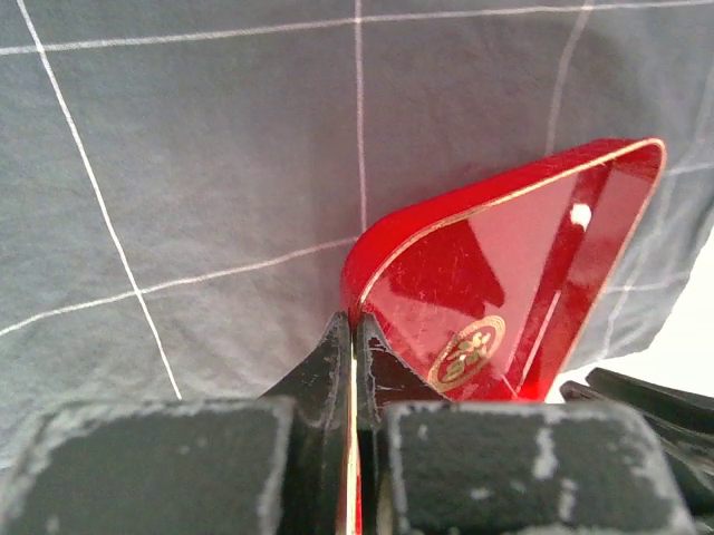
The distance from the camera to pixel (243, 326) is 20.0 centimeters.
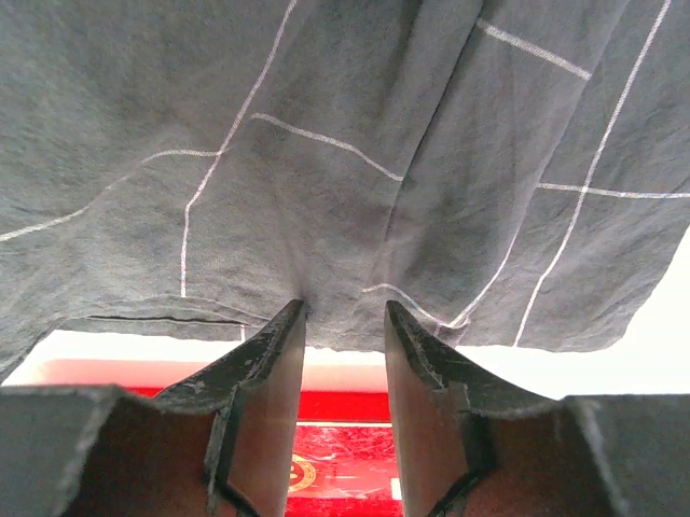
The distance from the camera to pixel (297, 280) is 13.8 centimeters.
